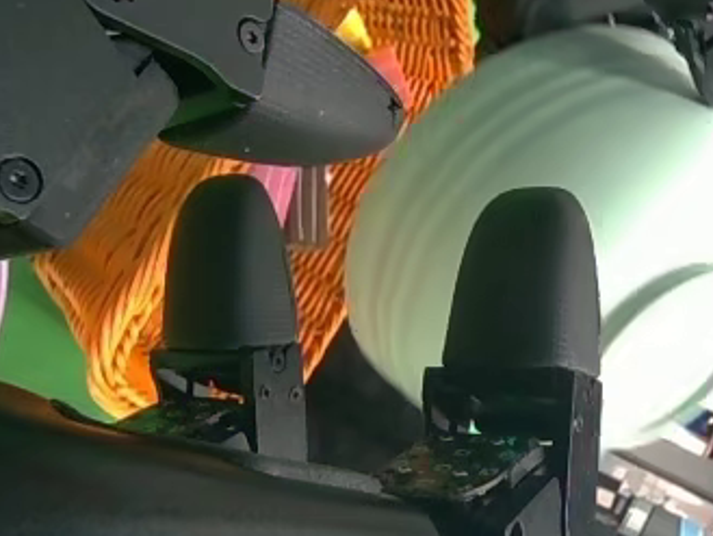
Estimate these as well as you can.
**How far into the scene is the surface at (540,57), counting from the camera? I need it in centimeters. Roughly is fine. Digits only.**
33

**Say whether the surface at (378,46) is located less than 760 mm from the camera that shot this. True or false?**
true

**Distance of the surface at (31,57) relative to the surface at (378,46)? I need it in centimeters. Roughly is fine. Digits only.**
49

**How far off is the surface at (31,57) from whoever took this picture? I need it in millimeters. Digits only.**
71

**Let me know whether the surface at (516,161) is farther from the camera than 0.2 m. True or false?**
true

